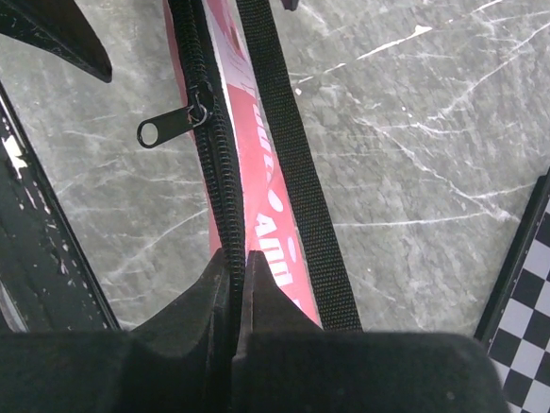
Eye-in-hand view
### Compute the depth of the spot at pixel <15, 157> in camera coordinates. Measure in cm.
It's roughly 35.1 centimetres from the lens.

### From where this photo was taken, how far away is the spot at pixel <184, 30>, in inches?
4.6 inches from the camera.

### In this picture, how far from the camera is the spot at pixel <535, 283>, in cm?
47.8 centimetres, roughly.

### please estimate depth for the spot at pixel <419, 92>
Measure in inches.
Estimated at 18.1 inches.

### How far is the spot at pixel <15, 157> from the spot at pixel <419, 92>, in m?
Close to 0.413 metres.

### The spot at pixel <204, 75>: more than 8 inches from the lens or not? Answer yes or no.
no

